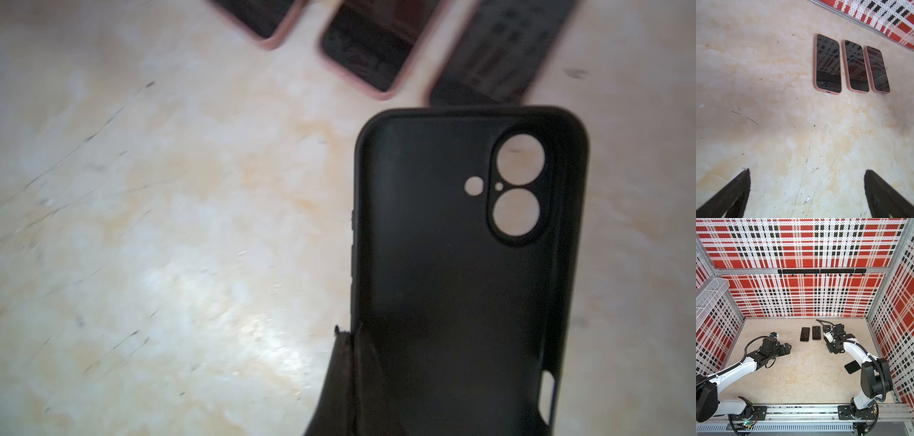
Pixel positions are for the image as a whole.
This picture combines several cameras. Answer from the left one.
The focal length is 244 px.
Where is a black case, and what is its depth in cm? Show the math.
Pixel: (452, 282)
Endpoints: (351, 260), (573, 291)
Size in the image = sqrt((573 - 351)^2 + (291 - 260)^2) = 224 px
Real size: about 8.9 cm
Depth = focal length * real size / size in the image = 244 * 8.9 / 224 = 9.7 cm
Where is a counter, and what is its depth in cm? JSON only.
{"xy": [170, 245], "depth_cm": 19.8}
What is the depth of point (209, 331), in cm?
19.6
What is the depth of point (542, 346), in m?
0.103
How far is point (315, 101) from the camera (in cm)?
20.0
